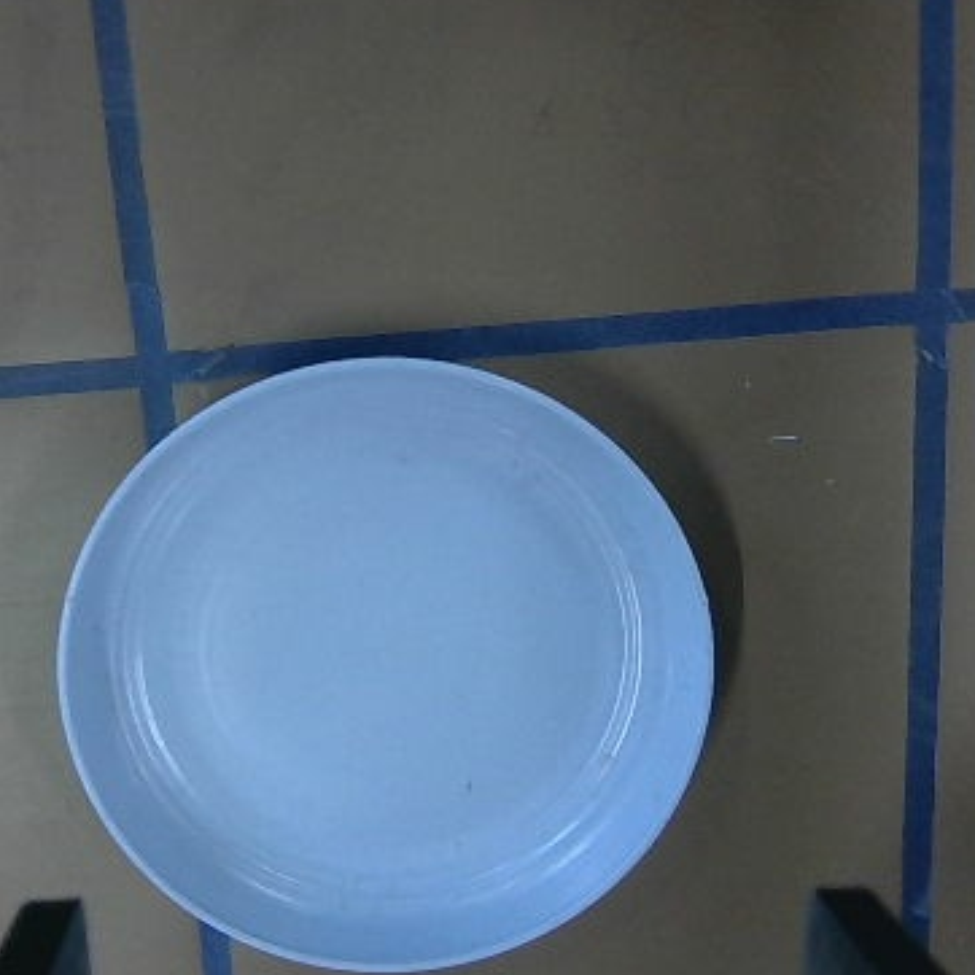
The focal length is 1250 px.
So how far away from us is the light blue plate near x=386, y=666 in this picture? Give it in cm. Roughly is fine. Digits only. 41
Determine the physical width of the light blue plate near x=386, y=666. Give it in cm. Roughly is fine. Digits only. 20
